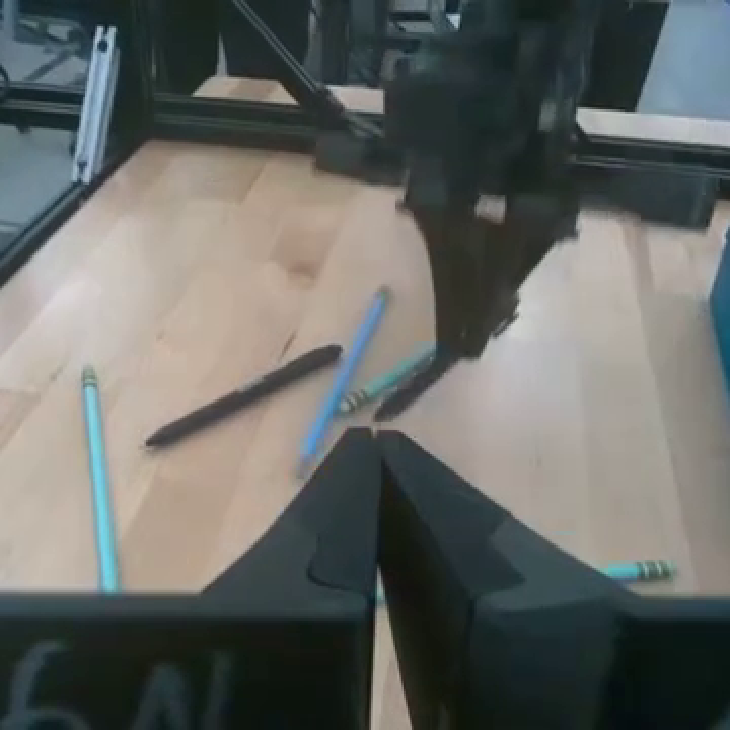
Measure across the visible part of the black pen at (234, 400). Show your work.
True span ≈ 14.2 cm
Opposite edges: (146, 445), (341, 347)
Span in pixels = √((341 − 146)² + (445 − 347)²) = 218 px
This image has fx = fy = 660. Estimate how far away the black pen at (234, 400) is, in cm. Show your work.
Distance from the camera = focal length × true span ÷ span in pixels = 660 × 14.2 ÷ 218 = 43.0 cm
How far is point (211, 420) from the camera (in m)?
0.39
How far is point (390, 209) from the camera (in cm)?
58.4
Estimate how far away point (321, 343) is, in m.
0.45
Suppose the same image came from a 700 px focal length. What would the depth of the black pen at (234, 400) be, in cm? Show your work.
Distance from the camera = focal length × true span ÷ span in pixels = 700 × 14.2 ÷ 218 = 45.6 cm
